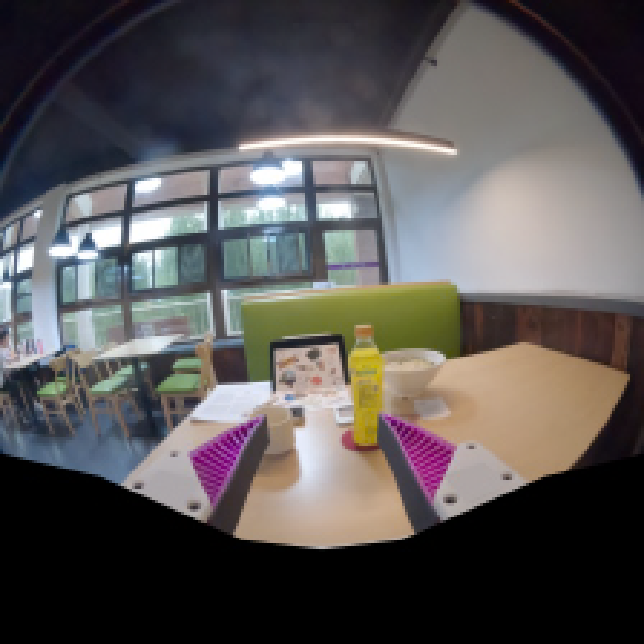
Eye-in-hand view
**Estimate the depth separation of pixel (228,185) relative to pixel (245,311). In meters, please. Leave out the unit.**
1.5

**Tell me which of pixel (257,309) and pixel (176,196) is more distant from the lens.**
pixel (176,196)

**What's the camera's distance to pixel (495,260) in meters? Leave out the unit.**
1.3

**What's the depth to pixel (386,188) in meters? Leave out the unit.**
3.0

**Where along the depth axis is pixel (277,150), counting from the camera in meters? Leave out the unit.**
2.9

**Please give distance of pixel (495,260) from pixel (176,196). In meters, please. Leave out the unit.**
3.7

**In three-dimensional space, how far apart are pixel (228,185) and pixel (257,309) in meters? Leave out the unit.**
2.5

